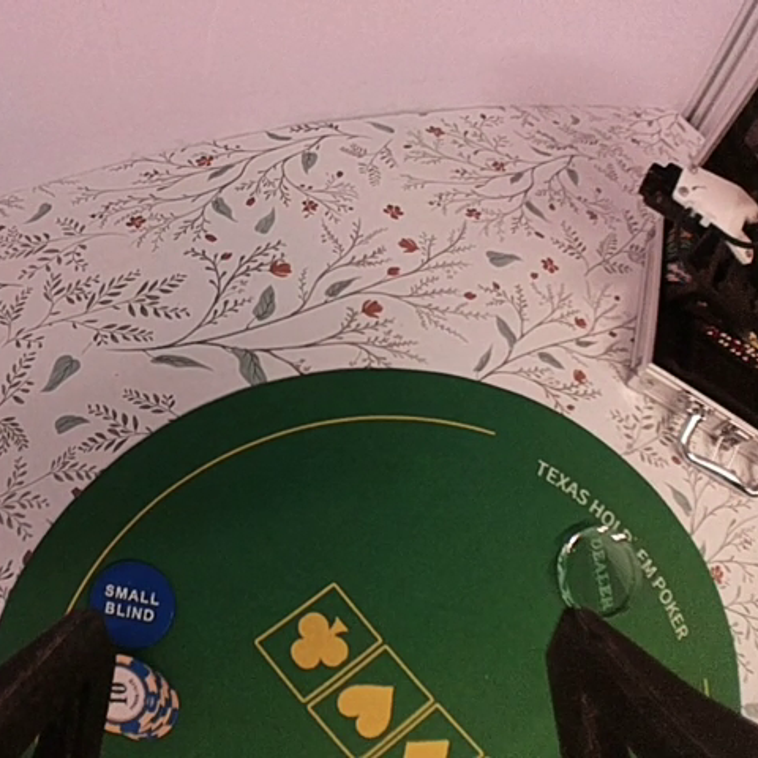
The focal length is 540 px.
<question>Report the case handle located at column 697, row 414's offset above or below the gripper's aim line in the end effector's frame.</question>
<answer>For the arm to point straight at the case handle located at column 697, row 414, its up/down shift in gripper coordinates is 8.9 centimeters down.</answer>
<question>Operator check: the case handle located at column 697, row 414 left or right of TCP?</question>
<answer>To line up with the case handle located at column 697, row 414, the gripper must shift right.</answer>
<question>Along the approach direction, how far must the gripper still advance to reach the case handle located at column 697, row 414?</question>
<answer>The approach-axis offset between the TCP and the case handle located at column 697, row 414 is 23.4 centimeters.</answer>
